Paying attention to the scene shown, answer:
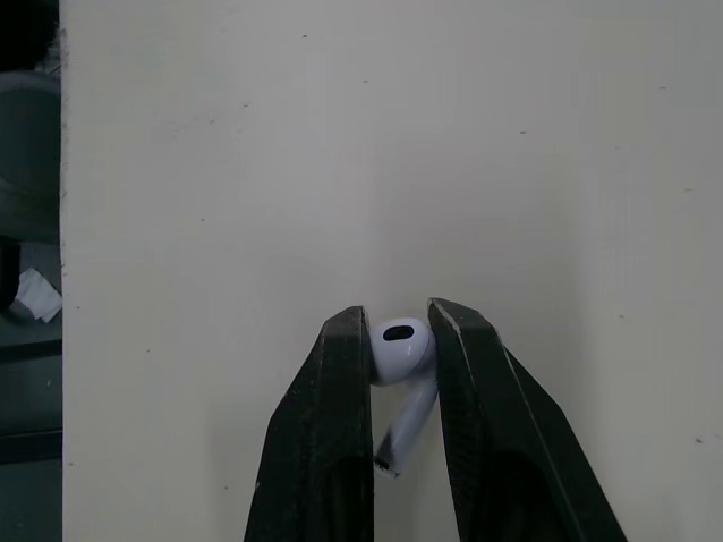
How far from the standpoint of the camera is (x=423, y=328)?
9.0 centimetres

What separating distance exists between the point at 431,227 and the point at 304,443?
7.2 cm

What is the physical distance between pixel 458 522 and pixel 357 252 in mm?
67

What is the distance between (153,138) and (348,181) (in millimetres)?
57

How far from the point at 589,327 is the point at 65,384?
0.472 feet

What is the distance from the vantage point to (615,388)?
11.6 cm

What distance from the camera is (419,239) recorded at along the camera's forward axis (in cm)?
11.8

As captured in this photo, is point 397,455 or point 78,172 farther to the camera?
point 78,172

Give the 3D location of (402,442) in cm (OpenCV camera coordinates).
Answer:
(0.8, 3.4, 8.8)

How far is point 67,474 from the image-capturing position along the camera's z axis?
0.12 metres

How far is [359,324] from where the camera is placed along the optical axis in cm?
8.3

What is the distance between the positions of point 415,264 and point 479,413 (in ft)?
0.19

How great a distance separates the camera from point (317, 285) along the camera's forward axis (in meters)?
0.12

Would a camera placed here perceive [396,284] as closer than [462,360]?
No

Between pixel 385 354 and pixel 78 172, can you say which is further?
pixel 78 172

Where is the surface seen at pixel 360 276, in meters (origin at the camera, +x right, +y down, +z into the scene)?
(0.000, 0.001, 0.118)

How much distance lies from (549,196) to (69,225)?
133 millimetres

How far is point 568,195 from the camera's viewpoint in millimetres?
119

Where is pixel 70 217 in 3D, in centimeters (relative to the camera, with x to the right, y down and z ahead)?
(-8.2, -1.5, 12.4)

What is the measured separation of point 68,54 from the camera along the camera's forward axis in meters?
0.13

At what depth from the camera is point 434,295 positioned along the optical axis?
0.12 m
